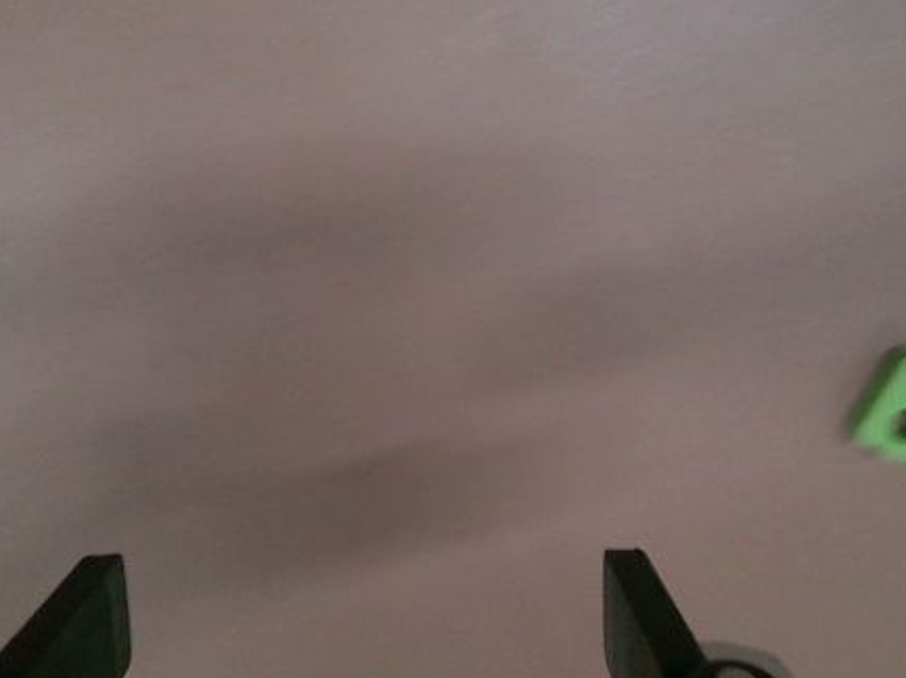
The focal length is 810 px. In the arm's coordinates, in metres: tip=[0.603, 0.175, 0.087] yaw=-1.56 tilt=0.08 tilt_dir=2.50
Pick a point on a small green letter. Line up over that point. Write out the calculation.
Small green letter: at (902, 417)
Going straight down, the gripper lands at: (397, 406)
Offset right in the picture ≈ 0.158 m
Offset up in the picture ≈ -0.004 m
Picture right, in the arm's axes = (cos(yaw), sin(yaw)) = (cos(-1.56), sin(-1.56)) = (0.011, -1.000)
Picture up, in the arm's axes = (-sin(yaw), cos(yaw)) = (1.000, 0.011)
Move = offset right × picture right + offset up × picture up = 0.158 × (0.011, -1.000) + (-0.004) × (1.000, 0.011) = (-0.002, -0.158) m
Target = tip + move = (0.603, 0.175) + (-0.002, -0.158) = (0.601, 0.017) m
Length of the move = √((-0.002)² + (-0.158)²) = 0.158 m
Lined up to begin with (within 0.02 m)? 0.158 ≥ 0.02, so no
